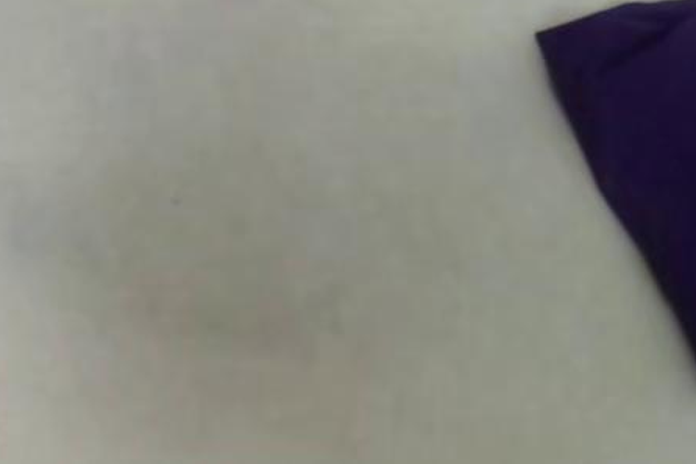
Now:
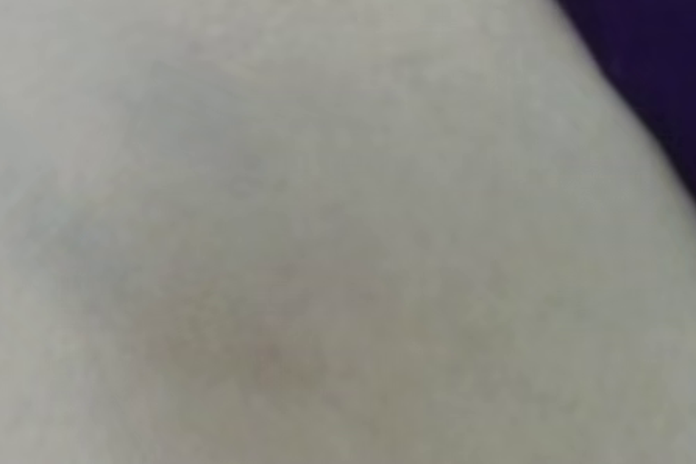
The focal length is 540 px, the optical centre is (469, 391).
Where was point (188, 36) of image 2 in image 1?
[90, 305]
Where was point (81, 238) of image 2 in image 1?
out of view
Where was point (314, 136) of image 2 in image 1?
[242, 409]
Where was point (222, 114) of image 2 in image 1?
[147, 398]
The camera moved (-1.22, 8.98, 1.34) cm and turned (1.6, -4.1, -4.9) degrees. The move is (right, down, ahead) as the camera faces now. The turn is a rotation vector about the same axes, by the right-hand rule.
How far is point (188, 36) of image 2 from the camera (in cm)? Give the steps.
Match in image 1: (90, 305)
Lens distortion: too large to triangulate
Depth by eye ≈ 13.9 cm
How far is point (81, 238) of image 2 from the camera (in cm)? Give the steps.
Match in image 1: out of view, so can't triangulate
Depth by eye ≈ 13.6 cm
